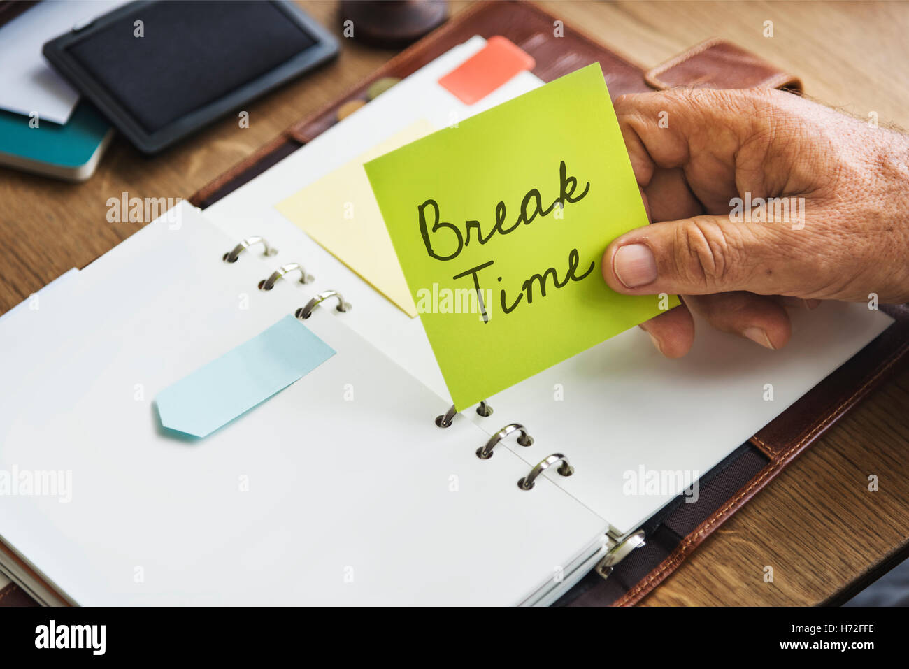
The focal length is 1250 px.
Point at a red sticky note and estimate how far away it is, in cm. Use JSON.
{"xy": [487, 70], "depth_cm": 52.0}
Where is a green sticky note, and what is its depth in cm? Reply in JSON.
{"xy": [514, 232], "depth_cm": 39.1}
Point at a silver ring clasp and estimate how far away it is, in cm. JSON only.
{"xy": [282, 274], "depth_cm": 43.4}
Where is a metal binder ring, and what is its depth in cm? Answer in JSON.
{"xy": [454, 412], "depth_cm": 40.2}
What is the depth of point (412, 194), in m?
0.372
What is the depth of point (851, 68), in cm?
56.4
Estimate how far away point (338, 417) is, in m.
0.400
